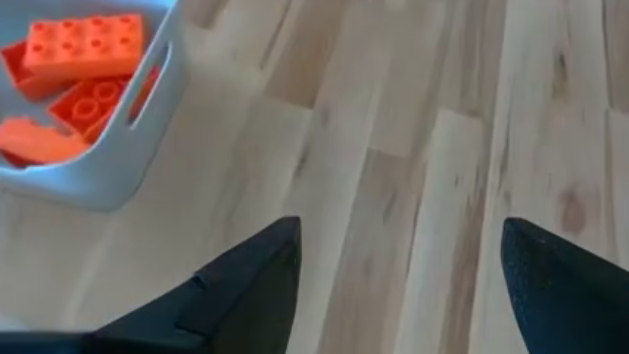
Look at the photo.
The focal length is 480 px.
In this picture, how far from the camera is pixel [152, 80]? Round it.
~0.31 m.
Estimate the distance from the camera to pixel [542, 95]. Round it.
~0.36 m.
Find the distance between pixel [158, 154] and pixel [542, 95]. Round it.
~0.29 m.
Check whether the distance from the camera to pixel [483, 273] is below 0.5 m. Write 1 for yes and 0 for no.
1
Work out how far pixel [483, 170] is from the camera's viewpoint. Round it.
~0.33 m.
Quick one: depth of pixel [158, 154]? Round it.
~0.32 m.
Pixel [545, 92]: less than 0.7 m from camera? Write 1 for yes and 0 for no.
1
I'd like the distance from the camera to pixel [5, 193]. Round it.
~0.31 m.
